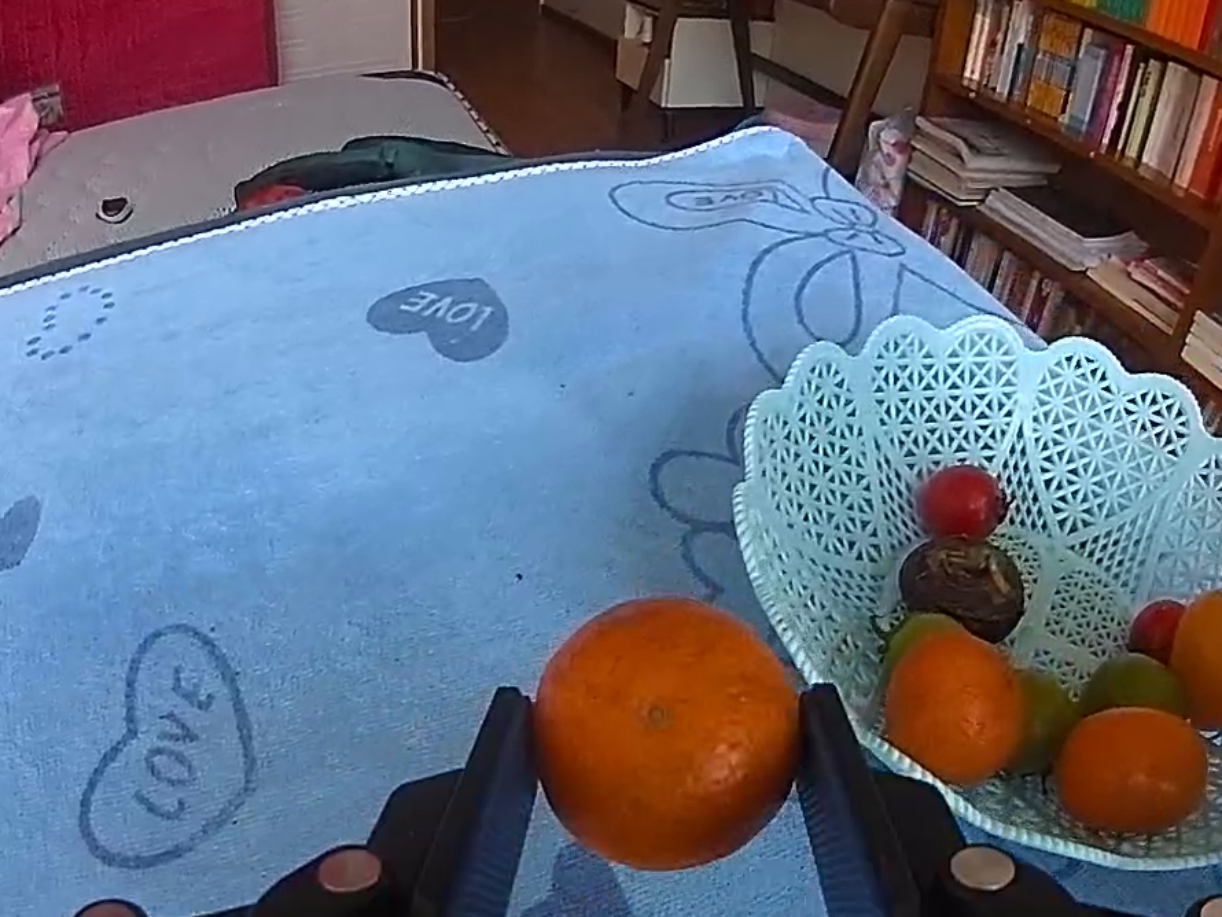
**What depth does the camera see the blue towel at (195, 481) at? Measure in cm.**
28.1 centimetres.

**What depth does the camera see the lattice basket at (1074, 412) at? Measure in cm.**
30.1 centimetres.

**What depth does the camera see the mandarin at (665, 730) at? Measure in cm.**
10.5 centimetres.

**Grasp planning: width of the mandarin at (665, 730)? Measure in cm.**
3.5 centimetres.

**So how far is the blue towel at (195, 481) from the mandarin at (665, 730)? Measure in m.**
0.251 metres.

